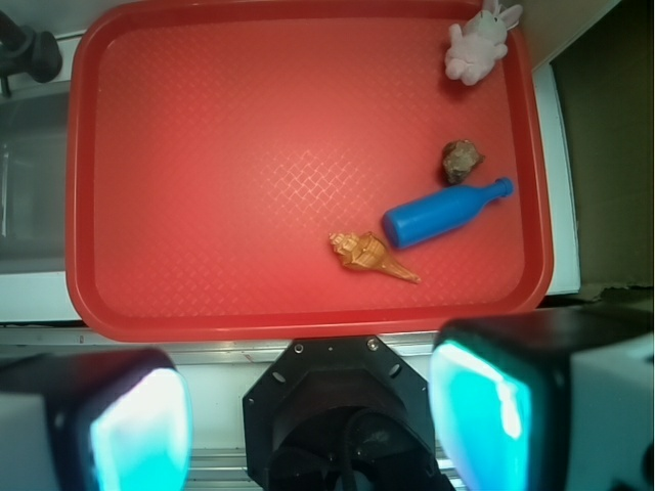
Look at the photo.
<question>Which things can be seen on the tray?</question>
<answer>There is a white toy rabbit, a brown rock-like lump, a blue bottle and a golden spiral shell.</answer>
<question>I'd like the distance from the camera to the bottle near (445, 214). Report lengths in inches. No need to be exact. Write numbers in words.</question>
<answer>ten inches</answer>
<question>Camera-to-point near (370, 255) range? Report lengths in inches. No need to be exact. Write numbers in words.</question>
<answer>eleven inches</answer>
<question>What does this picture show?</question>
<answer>A red tray seen from above holds a few small objects, with parts of a robot gripper visible at the bottom of the view.</answer>
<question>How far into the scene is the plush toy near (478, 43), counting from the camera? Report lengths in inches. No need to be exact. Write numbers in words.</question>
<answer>eleven inches</answer>
